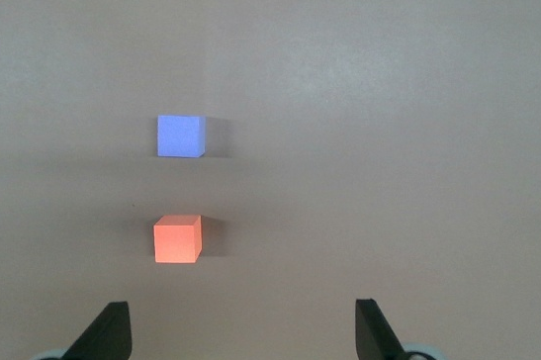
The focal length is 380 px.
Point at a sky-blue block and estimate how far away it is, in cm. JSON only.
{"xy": [181, 134], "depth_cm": 55.7}
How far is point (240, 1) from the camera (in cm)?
58.5
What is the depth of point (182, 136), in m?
0.558
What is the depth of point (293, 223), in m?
0.640
